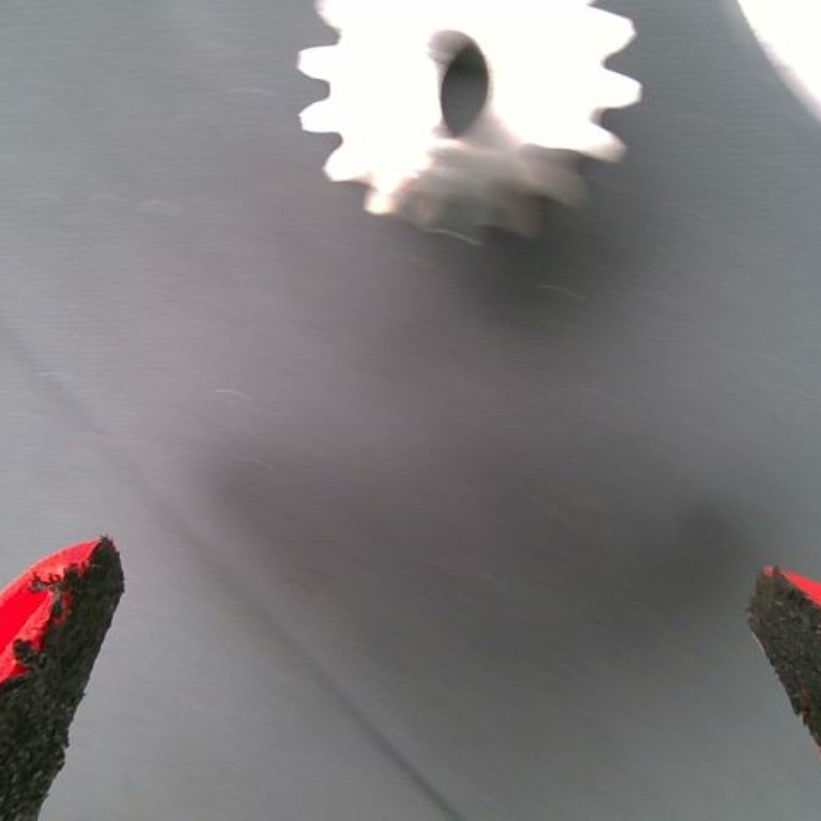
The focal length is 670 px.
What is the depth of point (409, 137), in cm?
11.3
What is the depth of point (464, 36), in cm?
10.6
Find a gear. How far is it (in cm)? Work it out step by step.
Position in the image: (486, 175)
Opposite edges: (301, 120), (594, 120)
Apparent span = 594 - 301 = 293 px
Physical span ~ 5.0 cm
Distance = focal length * physical span / apparent span = 670 * 5.0 / 293 = 11.4 cm
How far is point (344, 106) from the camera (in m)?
0.114
